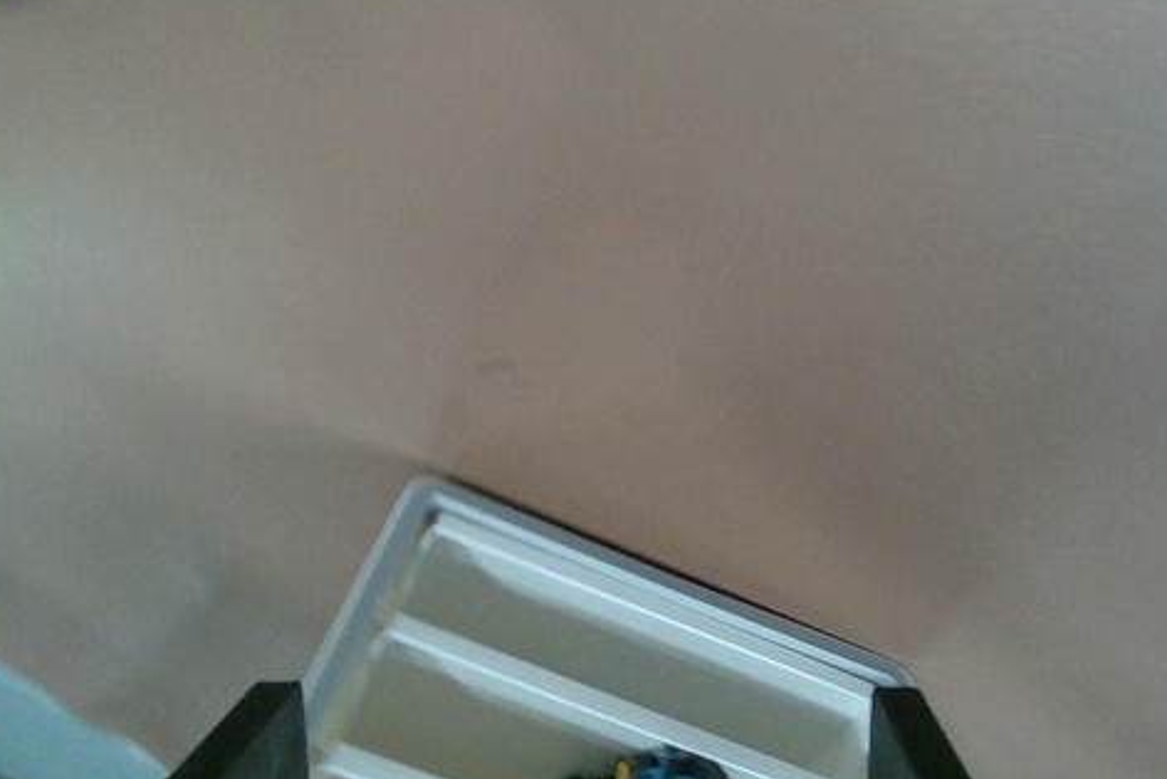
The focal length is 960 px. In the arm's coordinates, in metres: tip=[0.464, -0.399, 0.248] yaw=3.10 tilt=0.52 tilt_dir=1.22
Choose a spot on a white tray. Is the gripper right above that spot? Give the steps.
White tray: at (446, 626)
Spot straight below the gripper: (732, 177)
Error right in the image ≈ -0.128 m
Error up in the image ≈ -0.218 m
Image right, in the arm's axes = (cos(yaw), sin(yaw)) = (cos(3.10), sin(3.10)) = (-0.999, 0.042)
Image up, in the arm's axes = (-sin(yaw), cos(yaw)) = (-0.042, -0.999)
Move = error right × image right + error up × image up = -0.128 × (-0.999, 0.042) + (-0.218) × (-0.042, -0.999) = (0.137, 0.212) m
Goal = tip + move = (0.464, -0.399) + (0.137, 0.212) = (0.601, -0.187) m
Length of the move = √(0.137² + 0.212²) = 0.252 m
Lined up (within 0.02 m)? 0.252 ≥ 0.02, so no
